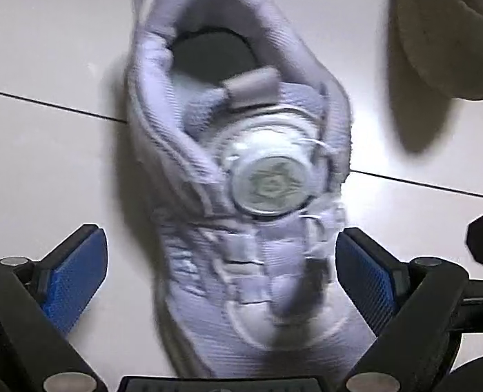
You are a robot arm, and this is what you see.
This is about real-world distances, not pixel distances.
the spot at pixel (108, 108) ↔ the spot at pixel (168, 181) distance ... 107 millimeters
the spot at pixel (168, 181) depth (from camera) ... 169 millimeters
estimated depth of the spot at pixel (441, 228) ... 260 millimeters
